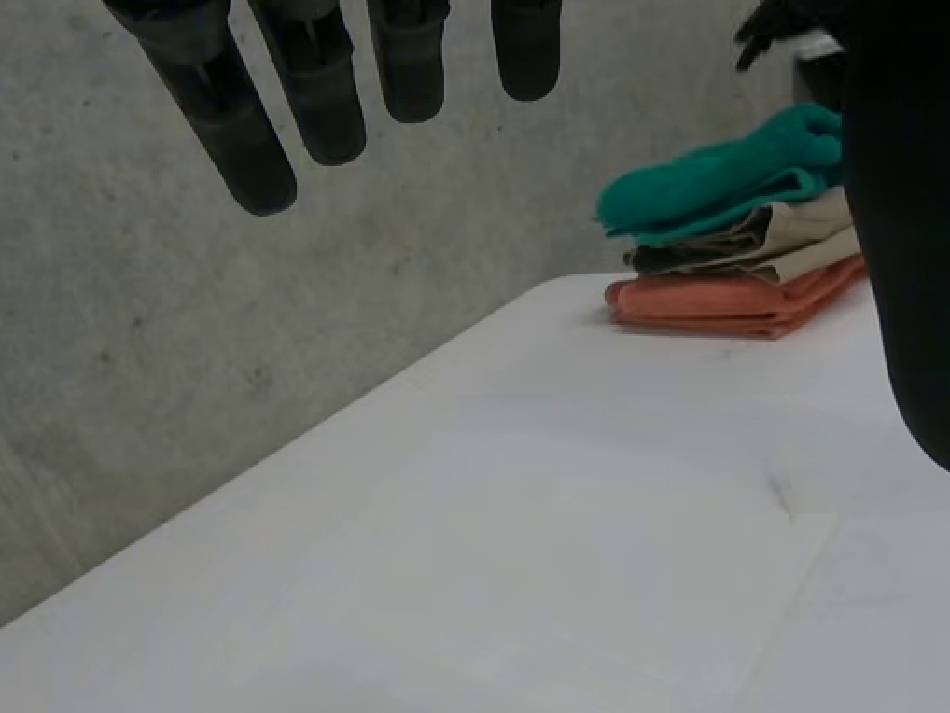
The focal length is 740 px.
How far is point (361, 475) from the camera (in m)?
0.606
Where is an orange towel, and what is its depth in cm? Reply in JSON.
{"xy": [726, 307], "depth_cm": 61.8}
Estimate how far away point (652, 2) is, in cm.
118.9
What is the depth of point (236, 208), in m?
0.689
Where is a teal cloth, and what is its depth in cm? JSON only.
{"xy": [697, 195], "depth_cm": 65.1}
